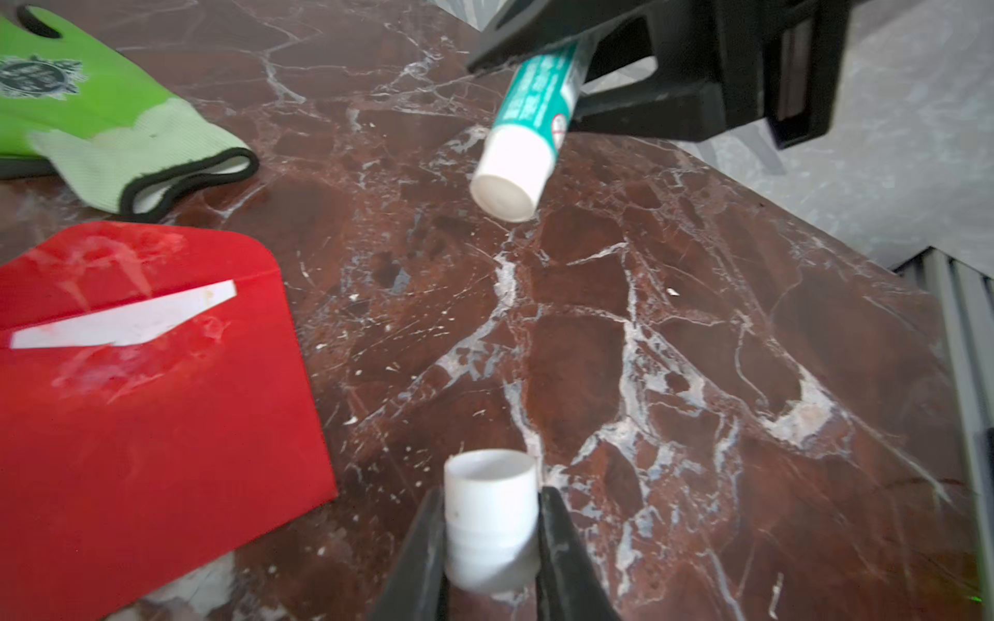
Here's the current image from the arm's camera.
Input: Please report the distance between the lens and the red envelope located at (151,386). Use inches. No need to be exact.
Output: Approximately 5 inches.
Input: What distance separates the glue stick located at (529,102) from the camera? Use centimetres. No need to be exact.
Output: The depth is 11 centimetres.
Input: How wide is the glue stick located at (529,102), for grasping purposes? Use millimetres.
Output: 22 millimetres wide.
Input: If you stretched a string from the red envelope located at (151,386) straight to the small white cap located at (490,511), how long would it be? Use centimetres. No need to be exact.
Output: Somewhere around 15 centimetres.
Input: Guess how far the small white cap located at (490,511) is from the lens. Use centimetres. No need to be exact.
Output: The depth is 7 centimetres.
